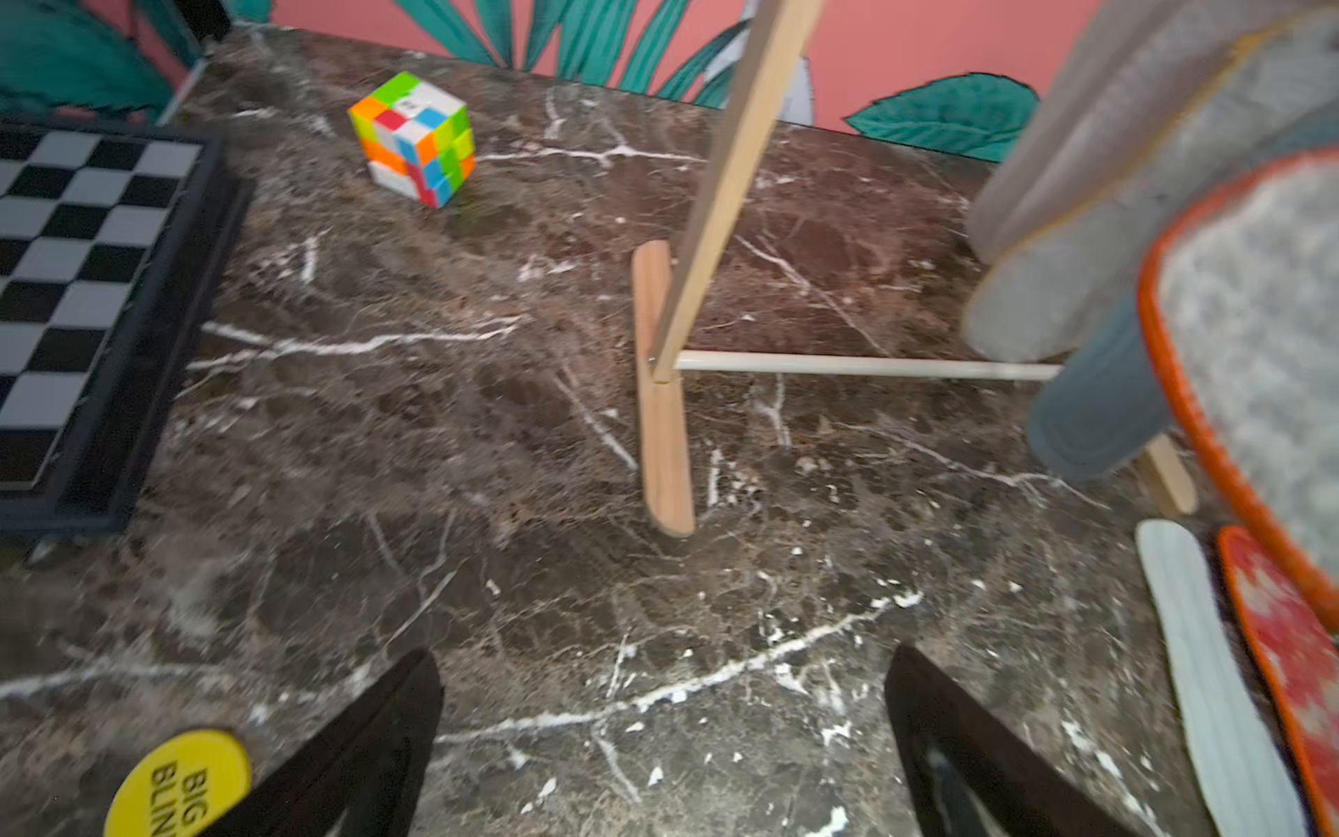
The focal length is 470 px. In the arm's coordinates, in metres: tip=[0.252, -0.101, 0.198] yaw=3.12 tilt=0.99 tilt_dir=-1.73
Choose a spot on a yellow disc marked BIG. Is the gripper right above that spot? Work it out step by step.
Yellow disc marked BIG: pixel (192, 777)
Where the gripper would land: (586, 678)
Error right in the image ≈ -0.171 m
Error up in the image ≈ -0.037 m
Image right, in the arm's axes = (cos(yaw), sin(yaw)) = (cos(3.12), sin(3.12)) = (-1.000, 0.022)
Image up, in the arm's axes = (-sin(yaw), cos(yaw)) = (-0.022, -1.000)
Move = error right · image right + error up · image up = -0.171 · (-1.000, 0.022) + (-0.037) · (-0.022, -1.000) = (0.172, 0.033) m
New position = tip + move = (0.252, -0.101) + (0.172, 0.033) = (0.424, -0.068) m
Length of the move = √(0.172² + 0.033²) = 0.175 m
Lined up (within 0.02 m)? 0.175 ≥ 0.02, so no
